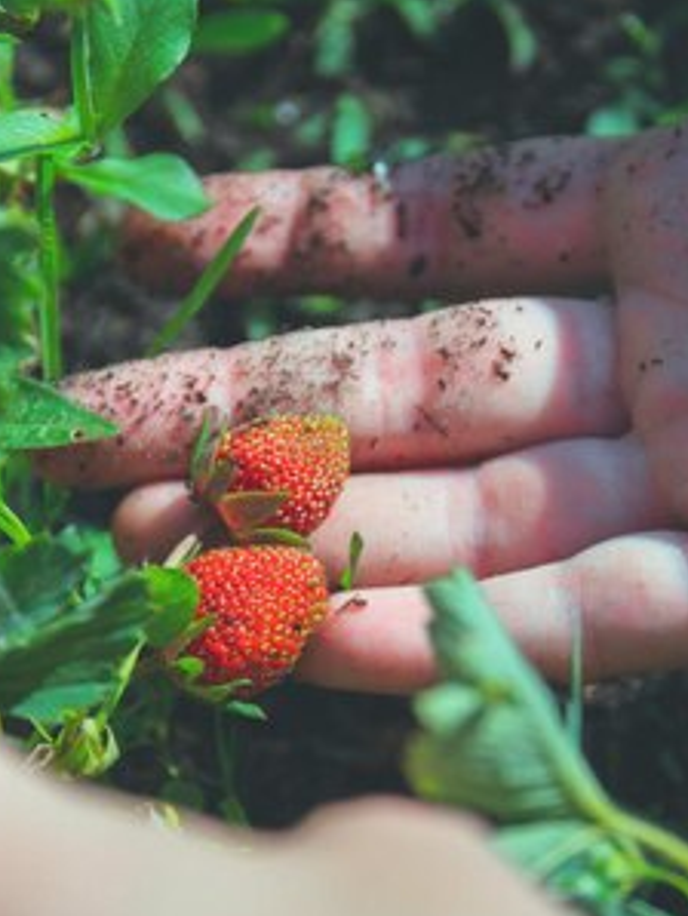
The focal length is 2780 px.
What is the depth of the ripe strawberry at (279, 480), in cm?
35.4
